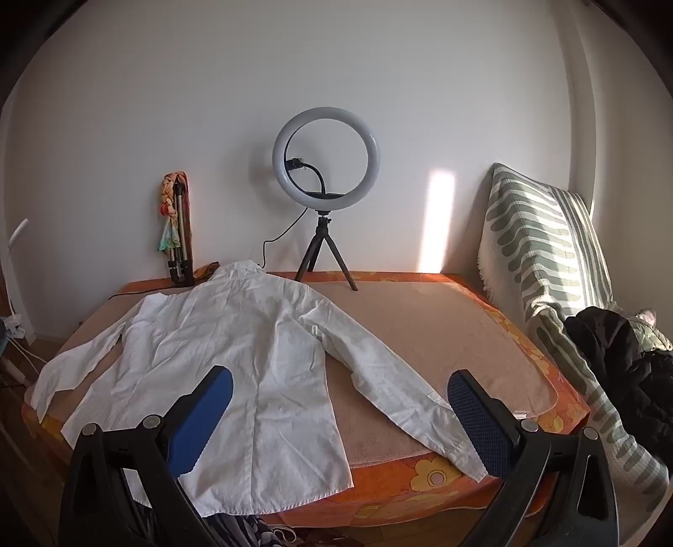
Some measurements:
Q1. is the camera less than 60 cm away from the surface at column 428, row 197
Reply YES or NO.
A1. NO

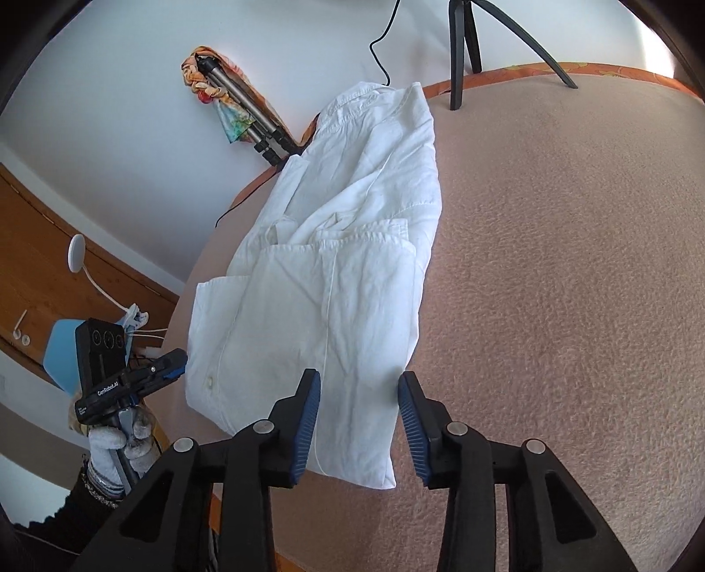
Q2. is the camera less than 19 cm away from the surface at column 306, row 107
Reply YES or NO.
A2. NO

